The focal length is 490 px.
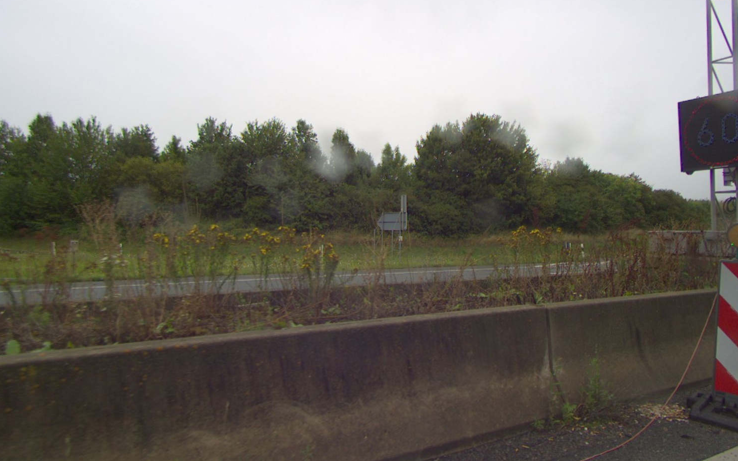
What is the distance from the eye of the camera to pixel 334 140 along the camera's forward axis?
49.2 metres

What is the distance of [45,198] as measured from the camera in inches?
1841

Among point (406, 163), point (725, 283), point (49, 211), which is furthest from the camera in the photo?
point (406, 163)

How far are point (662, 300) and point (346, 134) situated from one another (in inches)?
1835

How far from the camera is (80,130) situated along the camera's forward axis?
47254 mm

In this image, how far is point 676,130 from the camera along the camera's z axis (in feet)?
27.0

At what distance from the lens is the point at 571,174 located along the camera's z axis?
5113cm

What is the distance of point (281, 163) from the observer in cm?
4722

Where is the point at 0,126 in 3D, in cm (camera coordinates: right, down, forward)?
(-3818, -1035, 4905)

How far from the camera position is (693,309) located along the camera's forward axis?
4.57 meters

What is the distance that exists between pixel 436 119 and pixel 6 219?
42597mm

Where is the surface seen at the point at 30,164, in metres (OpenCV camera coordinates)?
(-33.89, -6.29, 47.70)

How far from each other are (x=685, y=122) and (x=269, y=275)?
24.0 feet

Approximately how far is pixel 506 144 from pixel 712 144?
1546 inches

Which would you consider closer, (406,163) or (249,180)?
(249,180)

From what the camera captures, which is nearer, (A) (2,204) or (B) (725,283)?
(B) (725,283)

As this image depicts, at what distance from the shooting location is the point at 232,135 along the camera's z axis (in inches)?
2255

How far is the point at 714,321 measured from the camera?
163 inches

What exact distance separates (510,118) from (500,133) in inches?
128

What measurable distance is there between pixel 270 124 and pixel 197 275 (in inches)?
1903

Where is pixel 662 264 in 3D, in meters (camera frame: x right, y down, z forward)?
(3.79, 0.41, 6.57)

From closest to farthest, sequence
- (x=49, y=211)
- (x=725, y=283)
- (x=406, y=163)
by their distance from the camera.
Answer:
(x=725, y=283), (x=49, y=211), (x=406, y=163)

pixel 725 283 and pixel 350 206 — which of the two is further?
pixel 350 206
